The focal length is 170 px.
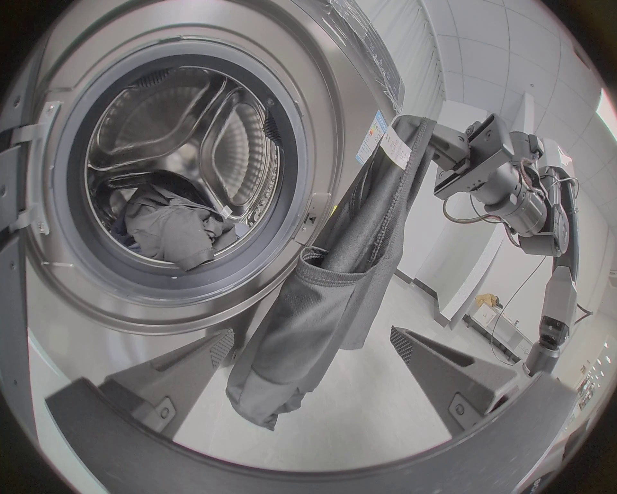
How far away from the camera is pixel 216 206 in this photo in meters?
0.45

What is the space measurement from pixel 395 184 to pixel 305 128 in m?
0.16

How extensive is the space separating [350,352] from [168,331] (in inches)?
26.67

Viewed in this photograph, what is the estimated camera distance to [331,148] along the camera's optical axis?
0.24 meters

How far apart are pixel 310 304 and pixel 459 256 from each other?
2.63 m

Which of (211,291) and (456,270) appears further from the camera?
(456,270)

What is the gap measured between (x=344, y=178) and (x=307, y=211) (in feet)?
0.31

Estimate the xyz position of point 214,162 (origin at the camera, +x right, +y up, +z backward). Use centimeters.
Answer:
(-24.5, 21.9, -37.3)

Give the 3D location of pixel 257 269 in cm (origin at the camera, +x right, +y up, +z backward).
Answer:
(-8.8, -4.0, -27.7)

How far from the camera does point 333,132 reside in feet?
0.73

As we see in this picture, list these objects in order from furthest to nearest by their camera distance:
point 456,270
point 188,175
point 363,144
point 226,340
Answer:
point 456,270
point 188,175
point 363,144
point 226,340

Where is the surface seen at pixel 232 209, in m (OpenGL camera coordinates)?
(-0.244, 0.119, -0.498)

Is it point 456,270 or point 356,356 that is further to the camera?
point 456,270

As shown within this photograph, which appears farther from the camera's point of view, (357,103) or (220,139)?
(220,139)

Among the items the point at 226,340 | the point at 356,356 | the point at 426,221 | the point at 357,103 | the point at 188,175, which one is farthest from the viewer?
the point at 426,221

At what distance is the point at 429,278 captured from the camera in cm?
207.8

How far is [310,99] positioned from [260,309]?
0.38 m

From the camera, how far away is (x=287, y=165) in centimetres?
24.2

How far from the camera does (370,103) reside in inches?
8.71

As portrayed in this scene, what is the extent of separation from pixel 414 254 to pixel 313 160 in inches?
92.85

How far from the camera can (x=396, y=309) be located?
121.0 centimetres

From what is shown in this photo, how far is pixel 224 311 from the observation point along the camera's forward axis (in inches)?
10.60

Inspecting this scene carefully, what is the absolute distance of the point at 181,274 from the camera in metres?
0.23
